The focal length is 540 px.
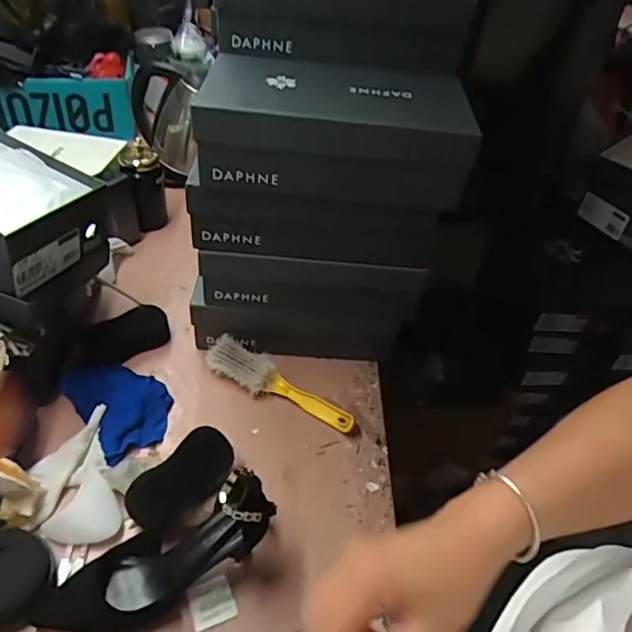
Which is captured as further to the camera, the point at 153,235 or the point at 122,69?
the point at 122,69

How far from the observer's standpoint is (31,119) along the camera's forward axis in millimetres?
1124

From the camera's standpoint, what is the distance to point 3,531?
1.829ft

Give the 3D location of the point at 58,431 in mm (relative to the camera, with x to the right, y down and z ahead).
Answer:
(-328, 147, 686)

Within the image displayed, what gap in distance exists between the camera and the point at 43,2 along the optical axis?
1289mm

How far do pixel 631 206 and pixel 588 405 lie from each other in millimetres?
754

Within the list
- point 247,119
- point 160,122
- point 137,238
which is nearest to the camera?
point 247,119

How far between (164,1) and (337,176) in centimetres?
101.1

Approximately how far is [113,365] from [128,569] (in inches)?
11.31

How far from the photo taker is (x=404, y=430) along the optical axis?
1341mm

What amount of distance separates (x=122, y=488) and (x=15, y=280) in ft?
0.855

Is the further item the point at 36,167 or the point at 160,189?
the point at 160,189

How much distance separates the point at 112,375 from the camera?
0.734 metres

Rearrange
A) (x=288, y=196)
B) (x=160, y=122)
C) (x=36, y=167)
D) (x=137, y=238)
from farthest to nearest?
(x=160, y=122), (x=137, y=238), (x=36, y=167), (x=288, y=196)

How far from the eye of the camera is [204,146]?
564mm

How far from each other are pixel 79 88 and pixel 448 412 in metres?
1.096

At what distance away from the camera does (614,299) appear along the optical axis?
3.466 ft

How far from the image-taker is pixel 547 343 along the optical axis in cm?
115.2

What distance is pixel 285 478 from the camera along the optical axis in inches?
26.22

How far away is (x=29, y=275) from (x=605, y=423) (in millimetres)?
584

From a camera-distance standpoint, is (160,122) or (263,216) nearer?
(263,216)

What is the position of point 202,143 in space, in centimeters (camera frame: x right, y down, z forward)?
(-11.9, -18.0, 56.3)

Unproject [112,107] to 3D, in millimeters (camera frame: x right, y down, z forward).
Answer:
(-437, -447, 1155)
